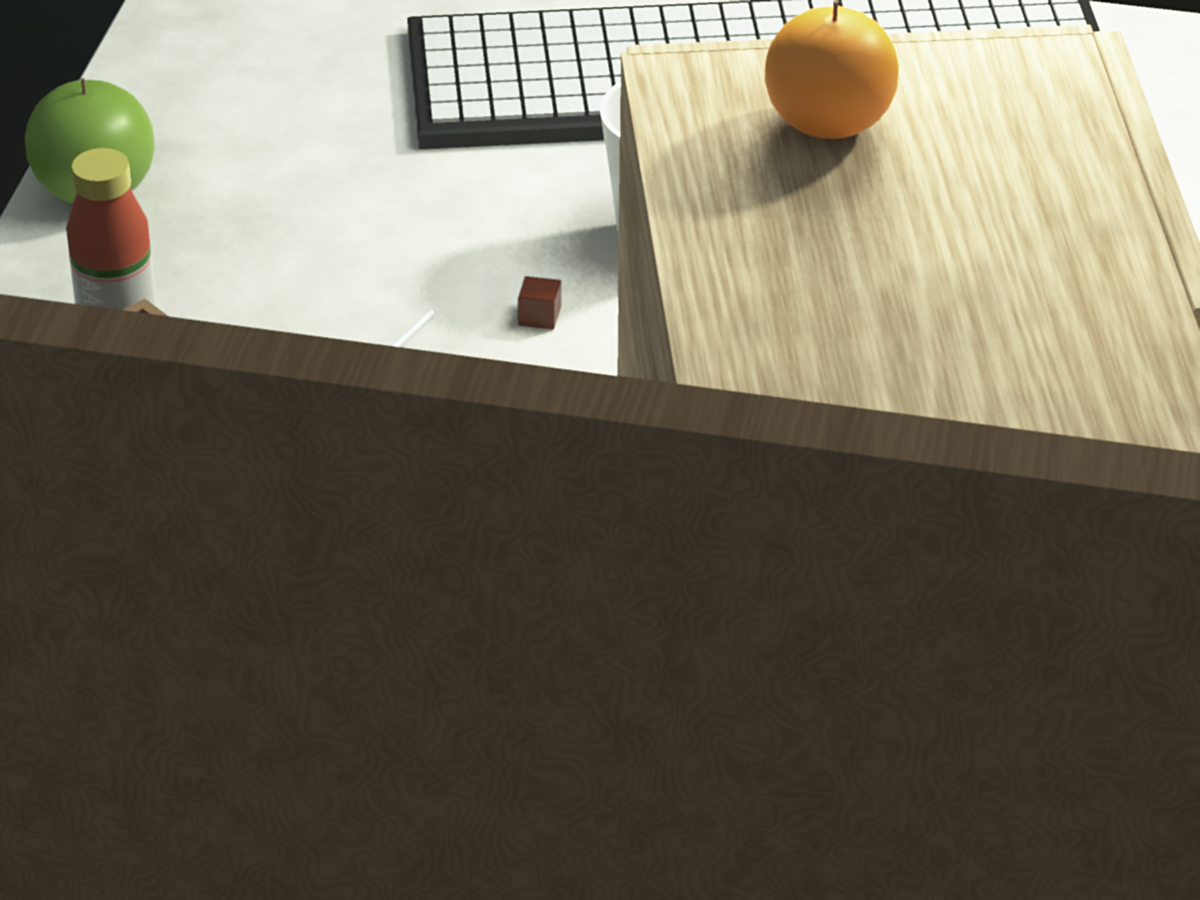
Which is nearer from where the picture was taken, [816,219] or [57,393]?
[57,393]

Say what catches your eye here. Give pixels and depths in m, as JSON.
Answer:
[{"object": "bottle", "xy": [108, 234], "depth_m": 1.810}]

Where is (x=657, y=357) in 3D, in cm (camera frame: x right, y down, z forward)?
(2.6, -4.2, 152.6)

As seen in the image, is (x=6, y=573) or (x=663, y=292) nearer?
(x=6, y=573)

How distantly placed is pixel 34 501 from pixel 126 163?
0.819 metres

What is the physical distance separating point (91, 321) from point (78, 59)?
2.741m

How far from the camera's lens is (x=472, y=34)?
83.15 inches

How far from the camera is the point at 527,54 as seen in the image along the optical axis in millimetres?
2095

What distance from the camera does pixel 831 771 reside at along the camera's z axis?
3.320 feet

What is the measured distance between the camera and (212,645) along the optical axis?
103.1cm

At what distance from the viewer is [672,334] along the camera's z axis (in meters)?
1.467

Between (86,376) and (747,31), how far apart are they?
1195 mm

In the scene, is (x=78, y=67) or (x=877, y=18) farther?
(x=78, y=67)

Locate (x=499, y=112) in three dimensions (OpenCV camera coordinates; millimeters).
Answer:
(-61, -204, 2047)

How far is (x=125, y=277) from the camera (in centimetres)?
182.7

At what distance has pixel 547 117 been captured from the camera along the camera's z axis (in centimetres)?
204.8

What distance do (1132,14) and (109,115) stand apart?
0.664 metres

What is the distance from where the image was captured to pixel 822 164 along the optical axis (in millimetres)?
1565
